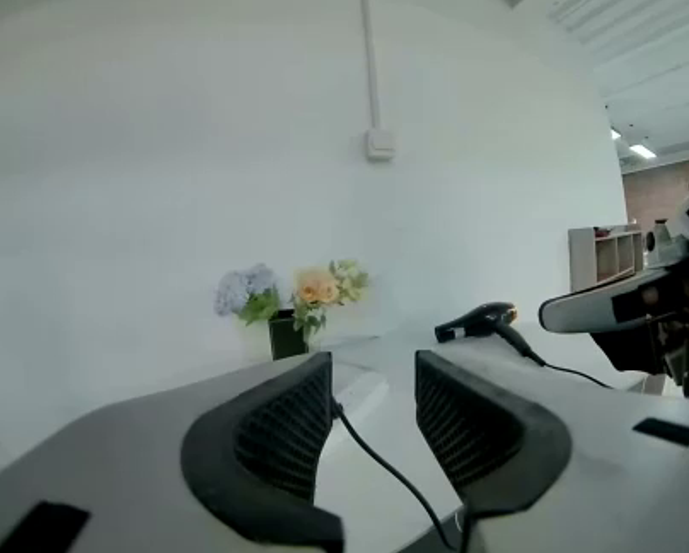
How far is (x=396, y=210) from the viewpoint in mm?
778

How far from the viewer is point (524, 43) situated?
0.891 meters

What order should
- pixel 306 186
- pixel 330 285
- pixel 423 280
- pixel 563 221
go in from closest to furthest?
pixel 330 285, pixel 306 186, pixel 423 280, pixel 563 221

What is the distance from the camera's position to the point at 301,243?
72.3cm

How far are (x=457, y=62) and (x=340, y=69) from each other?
551 mm

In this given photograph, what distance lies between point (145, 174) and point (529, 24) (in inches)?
87.15

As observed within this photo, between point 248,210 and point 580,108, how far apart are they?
2008 mm

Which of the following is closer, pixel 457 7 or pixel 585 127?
pixel 457 7

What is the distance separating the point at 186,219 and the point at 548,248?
54.89 inches

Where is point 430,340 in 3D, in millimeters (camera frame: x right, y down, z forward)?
(247, 192, 728)

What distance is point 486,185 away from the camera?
2.796 feet

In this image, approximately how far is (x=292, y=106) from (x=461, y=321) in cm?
80.5

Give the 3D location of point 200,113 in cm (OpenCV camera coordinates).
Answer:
(-43.3, -45.0, 61.2)

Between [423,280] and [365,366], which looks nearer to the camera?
[365,366]

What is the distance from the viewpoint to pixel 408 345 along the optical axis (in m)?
0.712

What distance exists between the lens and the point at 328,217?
2.404 ft

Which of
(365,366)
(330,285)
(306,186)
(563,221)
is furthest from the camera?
(563,221)

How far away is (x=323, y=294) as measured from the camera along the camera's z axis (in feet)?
1.630

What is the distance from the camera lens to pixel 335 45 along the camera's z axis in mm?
674

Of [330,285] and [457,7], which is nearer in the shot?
[330,285]

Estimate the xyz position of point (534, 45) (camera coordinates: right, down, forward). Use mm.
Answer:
(1137, -1374, 914)

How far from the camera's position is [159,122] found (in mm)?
586

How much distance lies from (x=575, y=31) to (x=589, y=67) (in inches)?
14.00
